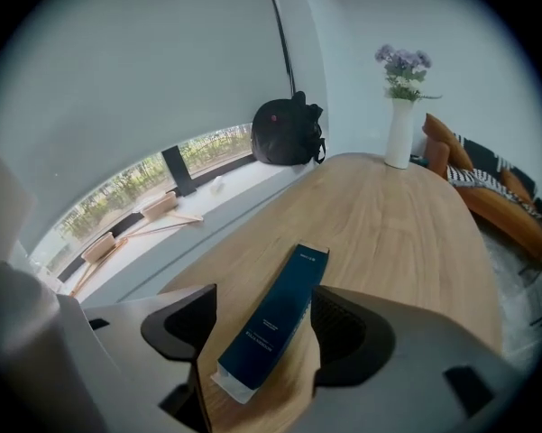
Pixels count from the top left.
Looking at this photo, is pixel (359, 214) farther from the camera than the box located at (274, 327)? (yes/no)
yes
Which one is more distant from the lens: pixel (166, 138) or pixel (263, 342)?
pixel (166, 138)
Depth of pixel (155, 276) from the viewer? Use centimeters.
38.5 cm
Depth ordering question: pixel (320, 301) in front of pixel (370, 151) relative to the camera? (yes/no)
yes
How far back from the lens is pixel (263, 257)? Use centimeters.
20.1 cm
